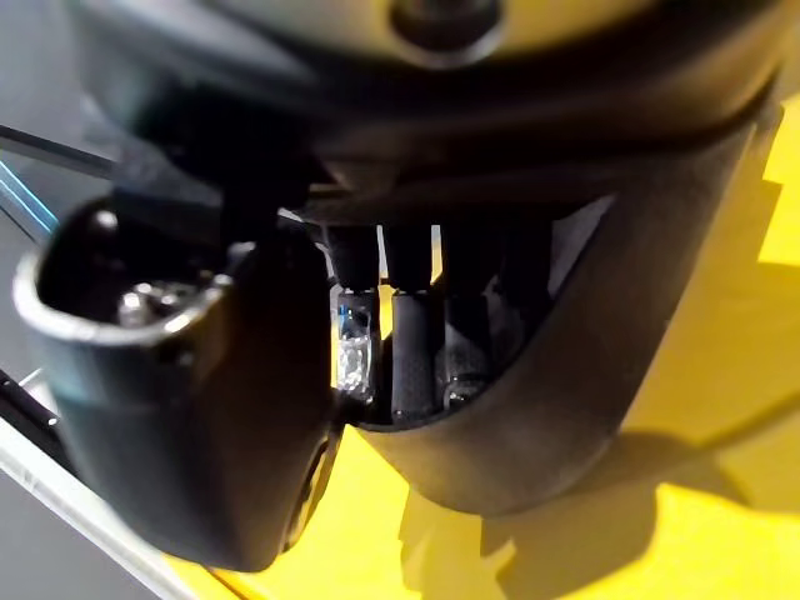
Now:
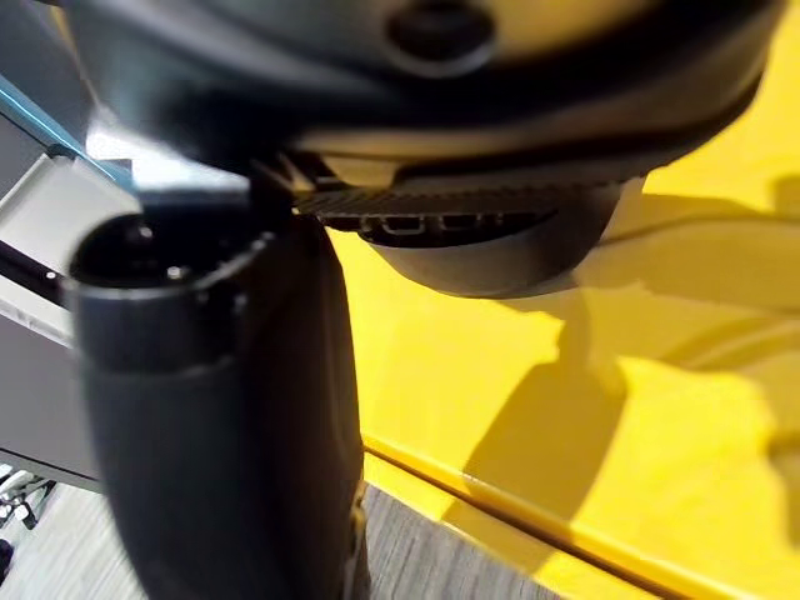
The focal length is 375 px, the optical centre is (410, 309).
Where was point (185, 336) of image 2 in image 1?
on the gripper
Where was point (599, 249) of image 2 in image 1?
[652, 369]
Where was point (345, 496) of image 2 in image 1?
on the gripper
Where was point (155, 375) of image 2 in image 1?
on the gripper
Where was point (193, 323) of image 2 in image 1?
on the gripper
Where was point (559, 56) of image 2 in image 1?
on the gripper
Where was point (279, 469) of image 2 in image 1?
on the gripper
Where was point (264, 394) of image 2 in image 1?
on the gripper
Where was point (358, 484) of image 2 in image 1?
on the gripper
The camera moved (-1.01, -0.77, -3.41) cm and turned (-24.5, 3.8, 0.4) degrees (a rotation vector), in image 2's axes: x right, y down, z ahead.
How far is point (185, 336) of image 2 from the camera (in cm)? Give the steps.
Same point in image 1: it moves with the camera, so can't triangulate
Estimated depth ≈ 4.2 cm
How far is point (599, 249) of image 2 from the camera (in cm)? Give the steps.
Same point in image 1: (652, 369)
Lens distortion: small
Without the rotation = (652, 369) rotated by (24.5, -3.8, -0.4) degrees = (623, 205)
Parallax in y = 205 − 249 = -44 px
Pixels from centre = 205 − 309 = -104 px
Depth = (focal length × move down − pixels from centre × move ahead) ÷ parallax = (375 × (-0.77) − (-104) × (-3.41)) ÷ (-44) = (-288.75 − 354.64) ÷ (-44) = -643.39 ÷ (-44) = 14.6 cm
